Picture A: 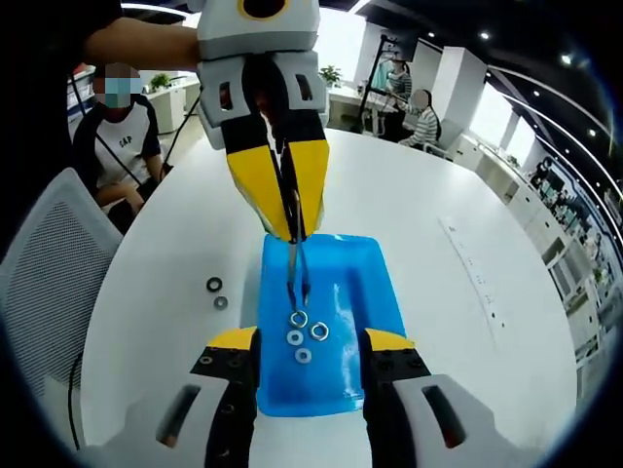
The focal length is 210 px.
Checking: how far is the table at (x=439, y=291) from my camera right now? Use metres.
I'd estimate 0.25 m.

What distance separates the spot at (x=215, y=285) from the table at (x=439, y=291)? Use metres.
Close to 0.30 m.

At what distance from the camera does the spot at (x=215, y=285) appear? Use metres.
Somewhere near 0.21 m.

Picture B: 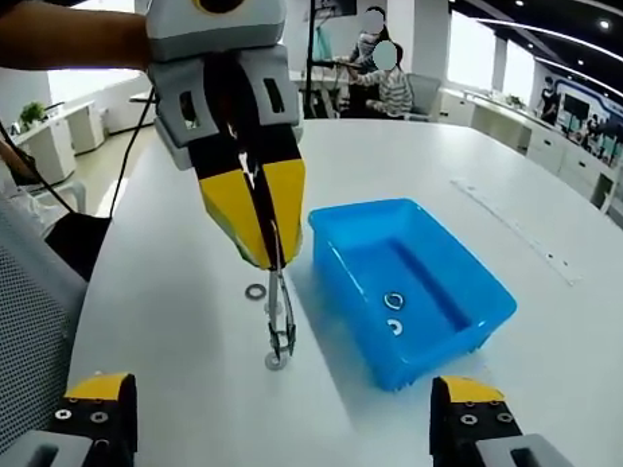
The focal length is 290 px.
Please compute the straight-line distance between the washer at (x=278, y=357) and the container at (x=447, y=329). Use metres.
Approximately 0.15 m.

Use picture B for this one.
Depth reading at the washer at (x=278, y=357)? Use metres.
Estimated at 0.19 m.

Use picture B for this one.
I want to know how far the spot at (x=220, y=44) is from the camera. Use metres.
I'd estimate 0.13 m.

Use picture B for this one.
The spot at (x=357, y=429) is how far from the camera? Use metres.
Estimated at 0.15 m.

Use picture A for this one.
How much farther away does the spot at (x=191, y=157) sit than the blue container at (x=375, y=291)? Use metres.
Depth difference is 0.19 m.

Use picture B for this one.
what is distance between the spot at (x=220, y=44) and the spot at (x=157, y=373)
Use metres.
Just about 0.22 m.

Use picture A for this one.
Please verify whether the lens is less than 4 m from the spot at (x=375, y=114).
yes

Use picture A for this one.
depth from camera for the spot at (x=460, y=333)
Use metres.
Looks like 0.21 m.

